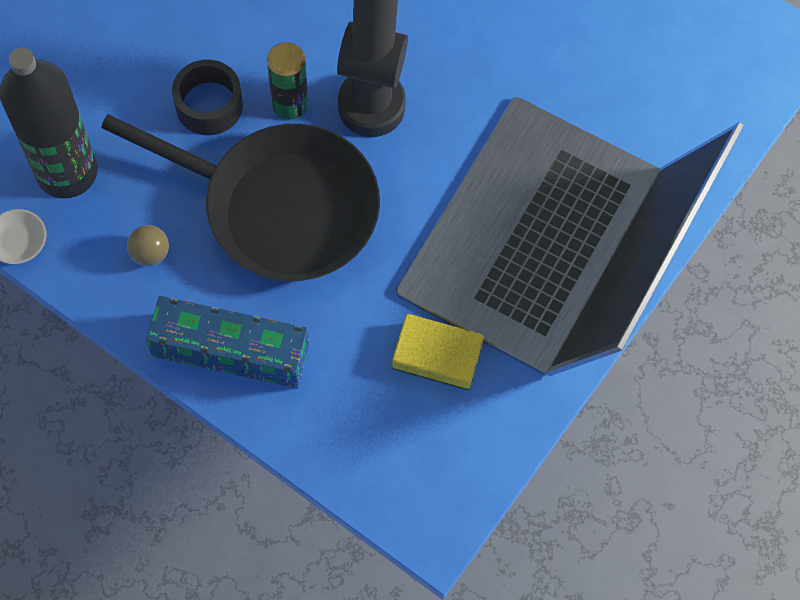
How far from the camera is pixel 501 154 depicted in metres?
2.166

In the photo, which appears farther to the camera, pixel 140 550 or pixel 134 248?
pixel 140 550

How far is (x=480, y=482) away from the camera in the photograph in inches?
78.87

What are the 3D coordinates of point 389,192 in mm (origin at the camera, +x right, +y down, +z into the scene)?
(-15, -152, 2153)

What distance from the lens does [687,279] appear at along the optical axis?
2.816 metres

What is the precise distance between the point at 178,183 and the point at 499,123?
0.466 metres

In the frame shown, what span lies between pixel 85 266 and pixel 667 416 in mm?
1132

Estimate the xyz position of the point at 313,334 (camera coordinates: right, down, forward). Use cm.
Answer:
(-11.8, 4.7, 207.2)

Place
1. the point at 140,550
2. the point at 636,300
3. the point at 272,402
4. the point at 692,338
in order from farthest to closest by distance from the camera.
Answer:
the point at 692,338, the point at 140,550, the point at 272,402, the point at 636,300

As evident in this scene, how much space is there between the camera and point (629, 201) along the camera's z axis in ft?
7.036

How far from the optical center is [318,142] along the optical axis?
2.150 metres

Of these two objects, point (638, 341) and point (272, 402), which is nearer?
point (272, 402)

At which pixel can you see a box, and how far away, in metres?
(228, 341), 1.994 metres

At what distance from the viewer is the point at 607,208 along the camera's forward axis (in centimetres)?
213.8

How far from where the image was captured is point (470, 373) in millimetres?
2020

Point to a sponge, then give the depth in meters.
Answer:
(437, 352), 2.029 meters

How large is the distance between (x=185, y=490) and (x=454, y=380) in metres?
0.797

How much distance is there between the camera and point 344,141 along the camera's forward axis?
2131mm

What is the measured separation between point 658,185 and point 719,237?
2.537 ft
